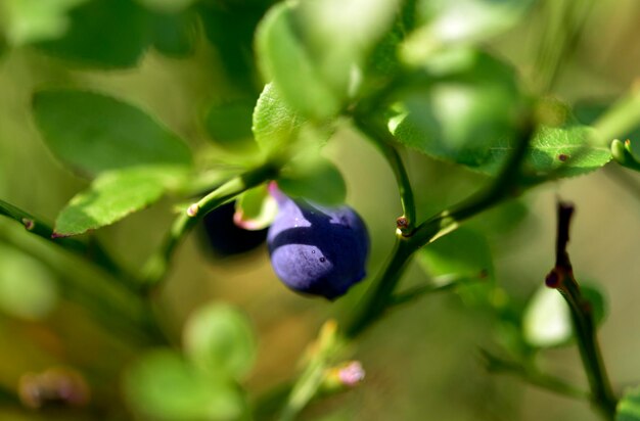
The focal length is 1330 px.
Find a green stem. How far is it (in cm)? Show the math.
Pixel: (435, 232)
Endpoints: (345, 330), (533, 132)
Span in pixels = sqrt((533 - 345)**2 + (330 - 132)**2) = 273 px
Real span ~ 2.0 cm
Depth = focal length * real span / span in pixels = 1330 * 2.0 / 273 = 9.7 cm
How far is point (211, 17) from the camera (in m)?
0.141
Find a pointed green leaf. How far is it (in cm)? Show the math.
Pixel: (490, 123)
Endpoints: (404, 100), (610, 155)
Span in pixels = sqrt((610 - 404)**2 + (155 - 100)**2) = 213 px
Real span ~ 1.4 cm
Depth = focal length * real span / span in pixels = 1330 * 1.4 / 213 = 8.7 cm
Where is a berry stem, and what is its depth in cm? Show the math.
Pixel: (195, 216)
Endpoints: (142, 276), (271, 162)
Span in pixels = sqrt((271 - 142)**2 + (276 - 162)**2) = 172 px
Real span ~ 1.3 cm
Depth = focal length * real span / span in pixels = 1330 * 1.3 / 172 = 10.1 cm
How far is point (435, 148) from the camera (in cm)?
9.5
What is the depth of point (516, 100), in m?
0.082
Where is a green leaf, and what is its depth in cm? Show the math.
Pixel: (103, 133)
Endpoints: (34, 112), (189, 157)
Span in pixels = sqrt((189 - 34)**2 + (157 - 112)**2) = 161 px
Real span ~ 1.4 cm
Depth = focal length * real span / span in pixels = 1330 * 1.4 / 161 = 11.6 cm
